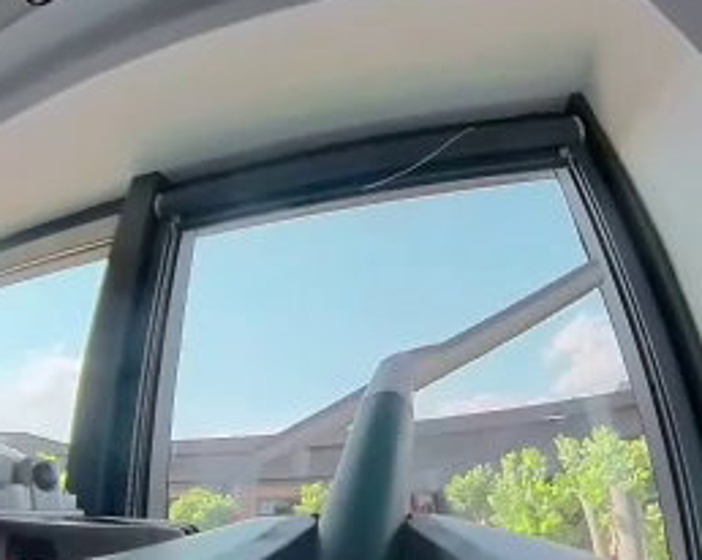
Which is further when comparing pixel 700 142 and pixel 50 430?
pixel 50 430

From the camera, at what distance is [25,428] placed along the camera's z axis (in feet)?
2.465

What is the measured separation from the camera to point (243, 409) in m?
0.651

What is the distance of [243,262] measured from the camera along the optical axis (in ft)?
2.540

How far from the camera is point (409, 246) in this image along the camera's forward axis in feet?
2.359

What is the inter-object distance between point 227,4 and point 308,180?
12.09 inches

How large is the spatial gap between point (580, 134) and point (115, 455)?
34.98 inches

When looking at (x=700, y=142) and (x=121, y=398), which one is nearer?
(x=700, y=142)

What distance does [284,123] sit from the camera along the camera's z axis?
28.53 inches

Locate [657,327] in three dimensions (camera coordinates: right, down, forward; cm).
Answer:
(40.2, 5.5, 46.4)

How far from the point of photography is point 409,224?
2.421 ft

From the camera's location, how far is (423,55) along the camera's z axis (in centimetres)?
61.2

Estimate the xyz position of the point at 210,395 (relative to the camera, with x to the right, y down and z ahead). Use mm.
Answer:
(-241, 194, 671)

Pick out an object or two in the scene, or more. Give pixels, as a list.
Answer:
- blade (499, 330)

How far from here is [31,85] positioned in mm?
617

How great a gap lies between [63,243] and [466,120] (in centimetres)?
91.9

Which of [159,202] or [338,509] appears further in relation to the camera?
[159,202]

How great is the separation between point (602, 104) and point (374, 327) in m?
0.523
